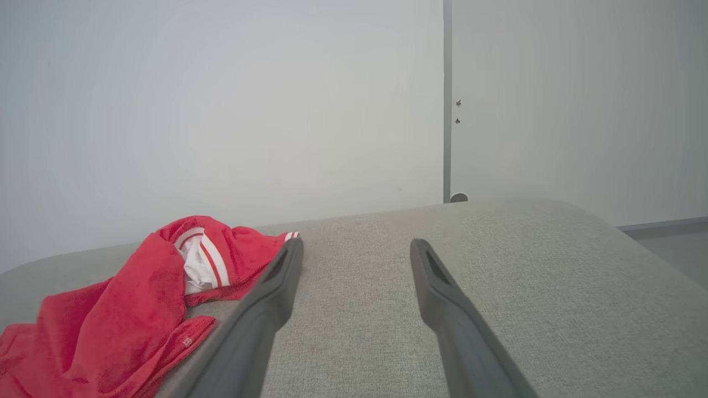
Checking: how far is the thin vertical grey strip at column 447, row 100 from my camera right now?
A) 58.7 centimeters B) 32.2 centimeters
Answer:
A)
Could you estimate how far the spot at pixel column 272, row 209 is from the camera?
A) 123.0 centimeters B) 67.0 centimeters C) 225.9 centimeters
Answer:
B)
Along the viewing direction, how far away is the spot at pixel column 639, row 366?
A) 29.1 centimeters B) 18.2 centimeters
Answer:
B)
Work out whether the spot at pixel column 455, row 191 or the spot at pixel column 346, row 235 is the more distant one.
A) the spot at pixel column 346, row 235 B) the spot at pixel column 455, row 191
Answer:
B)
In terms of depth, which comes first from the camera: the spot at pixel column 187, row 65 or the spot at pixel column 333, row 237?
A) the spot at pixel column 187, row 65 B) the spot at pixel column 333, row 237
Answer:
B)
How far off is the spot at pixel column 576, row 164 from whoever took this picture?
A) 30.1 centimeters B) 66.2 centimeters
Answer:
B)
